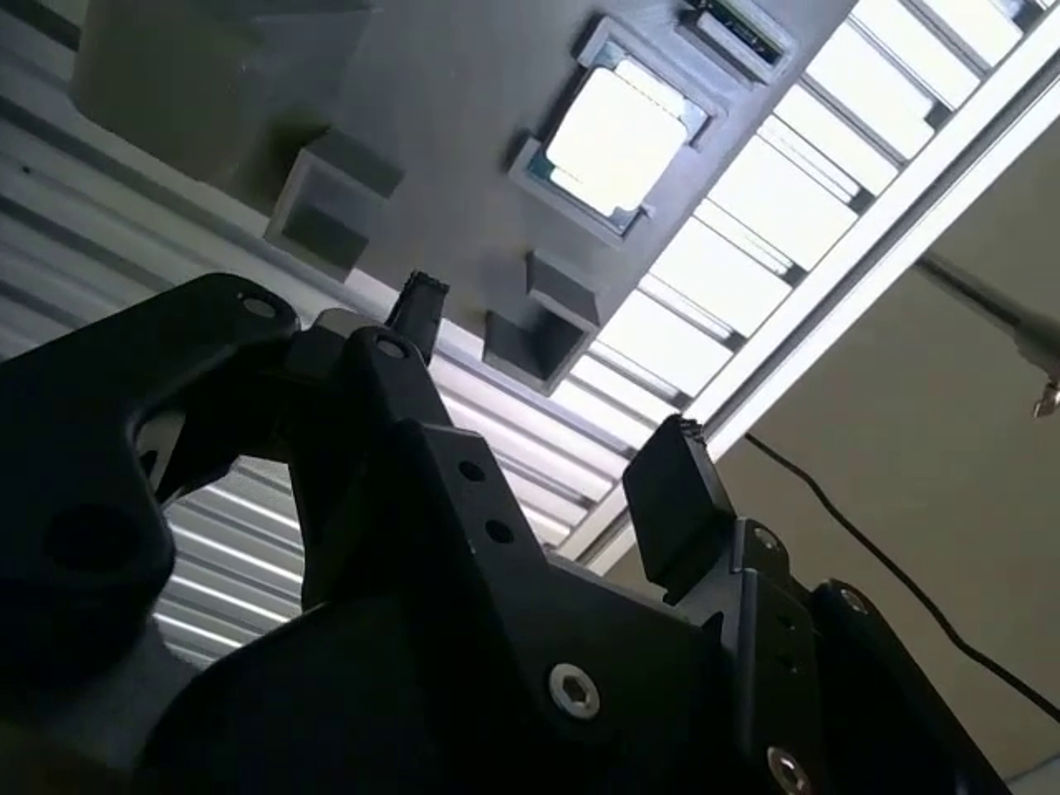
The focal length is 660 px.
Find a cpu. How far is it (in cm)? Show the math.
Pixel: (616, 136)
Endpoints: (571, 196), (658, 77)
Apparent size = sqrt((658 - 571)^2 + (196 - 77)^2) = 147 px
Actual size: about 5.2 cm
Depth = focal length * actual size / apparent size = 660 * 5.2 / 147 = 23.3 cm
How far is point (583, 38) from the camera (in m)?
0.24
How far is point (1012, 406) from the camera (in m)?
1.28
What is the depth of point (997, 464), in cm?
135.6
